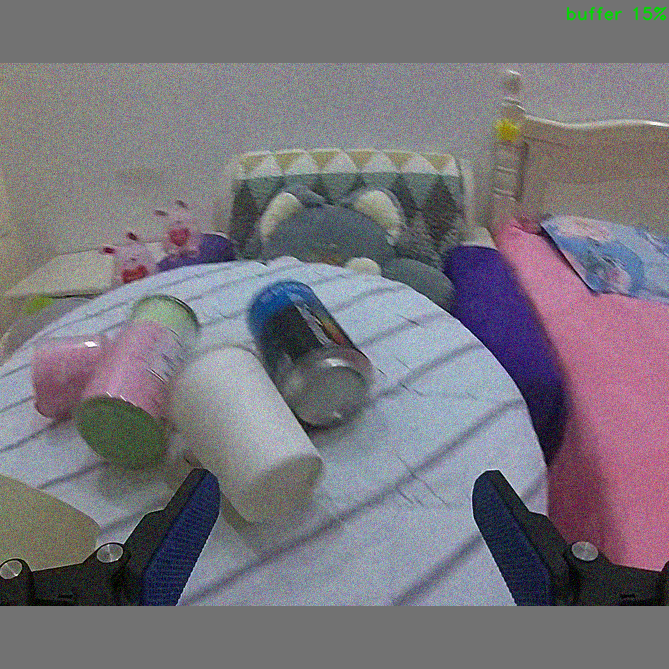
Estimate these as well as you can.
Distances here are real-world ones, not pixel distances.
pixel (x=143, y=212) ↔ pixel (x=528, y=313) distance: 55 inches
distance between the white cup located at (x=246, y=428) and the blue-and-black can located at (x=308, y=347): 3 inches
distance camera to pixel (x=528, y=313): 26 inches
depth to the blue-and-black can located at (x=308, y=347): 9 inches
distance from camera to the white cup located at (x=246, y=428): 7 inches
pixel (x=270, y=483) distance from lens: 7 inches
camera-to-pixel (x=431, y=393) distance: 11 inches
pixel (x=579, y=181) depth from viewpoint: 38 inches
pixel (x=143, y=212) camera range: 53 inches
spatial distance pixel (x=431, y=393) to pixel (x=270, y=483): 6 inches
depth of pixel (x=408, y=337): 13 inches
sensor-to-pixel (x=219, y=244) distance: 40 inches
